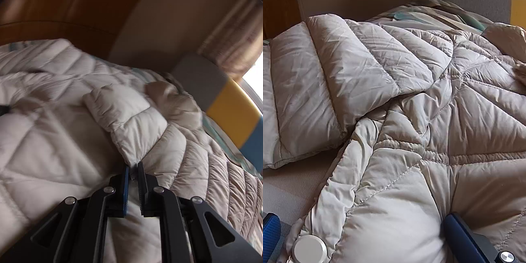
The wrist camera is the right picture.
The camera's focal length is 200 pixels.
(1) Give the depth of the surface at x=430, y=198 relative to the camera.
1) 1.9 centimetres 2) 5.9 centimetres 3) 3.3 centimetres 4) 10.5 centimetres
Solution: 4)
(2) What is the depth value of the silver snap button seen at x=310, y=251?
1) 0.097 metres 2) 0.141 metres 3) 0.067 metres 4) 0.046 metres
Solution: 3)
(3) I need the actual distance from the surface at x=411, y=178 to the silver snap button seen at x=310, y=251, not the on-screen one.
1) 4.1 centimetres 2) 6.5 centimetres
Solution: 2)
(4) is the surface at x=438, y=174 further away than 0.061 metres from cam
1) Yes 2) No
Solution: 1)
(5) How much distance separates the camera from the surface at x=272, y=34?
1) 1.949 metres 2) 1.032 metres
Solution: 2)
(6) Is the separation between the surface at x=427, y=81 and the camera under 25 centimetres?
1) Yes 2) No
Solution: 1)
